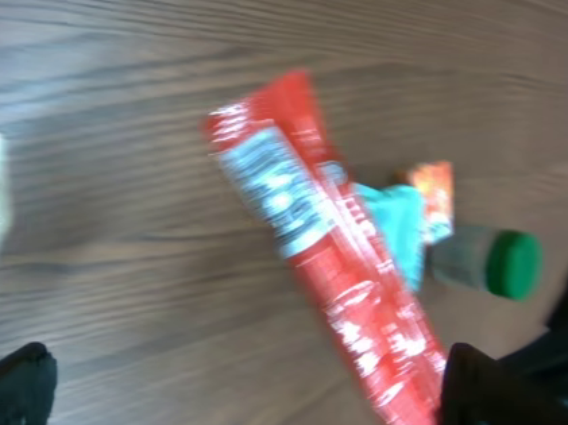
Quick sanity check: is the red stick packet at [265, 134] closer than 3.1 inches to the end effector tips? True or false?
true
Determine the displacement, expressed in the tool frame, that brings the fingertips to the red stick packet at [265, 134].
right: 0.3 inches, up: 1.7 inches, forward: 1.3 inches
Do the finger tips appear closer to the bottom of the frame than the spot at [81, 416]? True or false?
false
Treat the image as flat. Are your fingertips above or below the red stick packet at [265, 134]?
below
